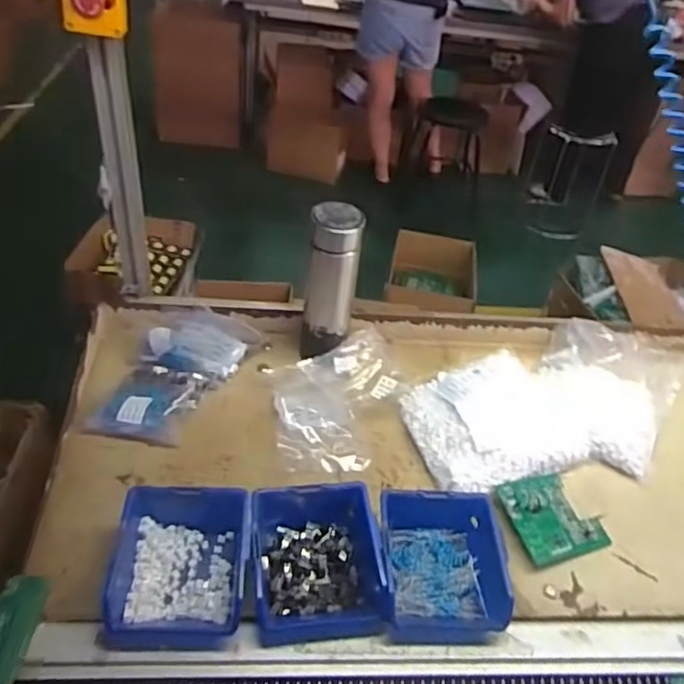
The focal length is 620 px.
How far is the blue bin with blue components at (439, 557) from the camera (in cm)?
61.6
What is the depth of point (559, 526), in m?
0.70
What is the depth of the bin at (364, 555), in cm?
61.7
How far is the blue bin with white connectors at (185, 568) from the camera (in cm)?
59.7
